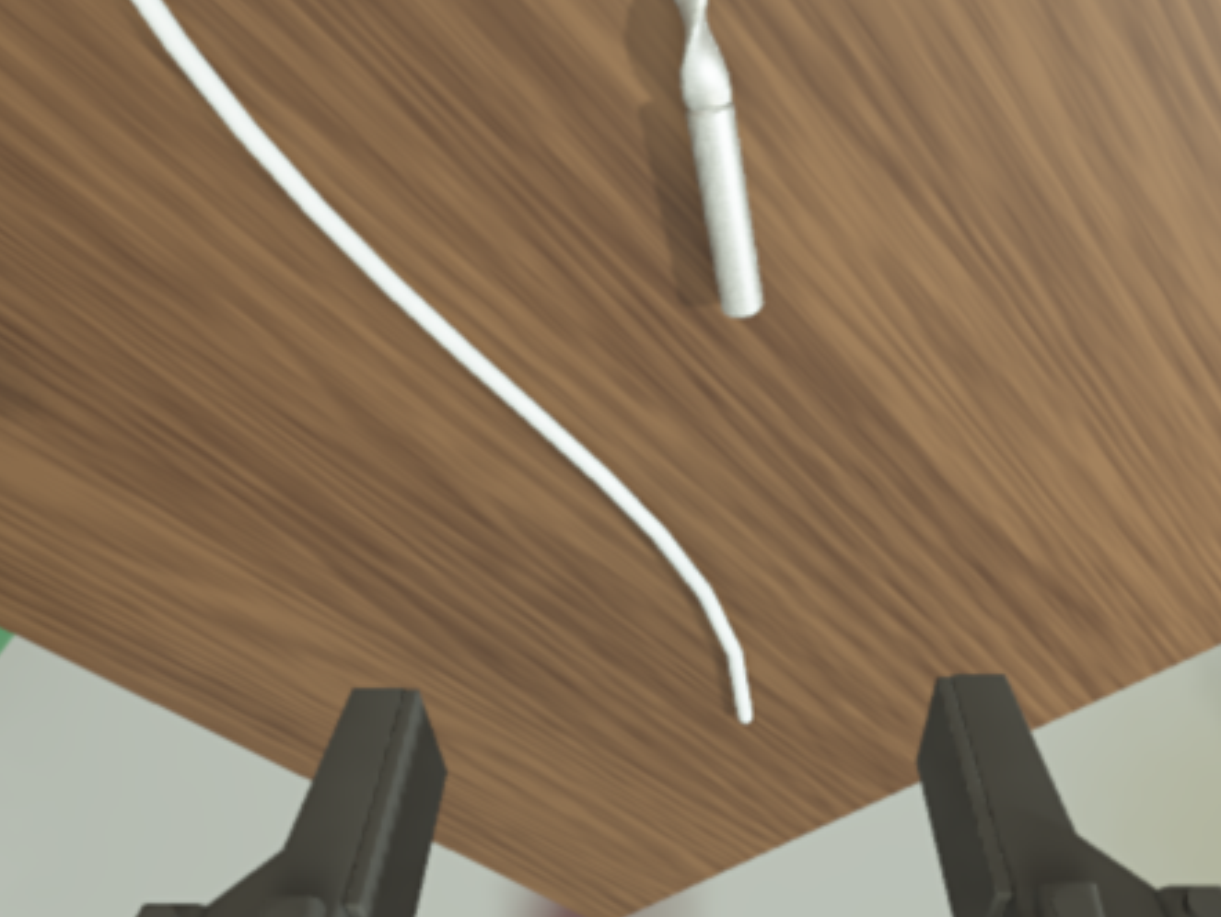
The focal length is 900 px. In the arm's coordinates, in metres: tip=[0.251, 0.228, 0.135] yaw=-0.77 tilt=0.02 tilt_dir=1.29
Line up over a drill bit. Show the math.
Drill bit: pixel (700, 56)
Spot straight below the gripper: (682, 288)
Gap right in the image ≈ 0.005 m
Gap up in the image ≈ 0.061 m
Image right, in the arm's axes = (cos(yaw), sin(yaw)) = (cos(-0.77), sin(-0.77)) = (0.718, -0.696)
Image up, in the arm's axes = (-sin(yaw), cos(yaw)) = (0.696, 0.718)
Move = gap right · image right + gap up · image up = 0.005 · (0.718, -0.696) + 0.061 · (0.696, 0.718) = (0.046, 0.040) m
Target = tip + move = (0.251, 0.228) + (0.046, 0.040) = (0.297, 0.268) m
Length of the move = √(0.046² + 0.040²) = 0.061 m
Lined up to begin with (within 0.02 m)? 0.061 ≥ 0.02, so no
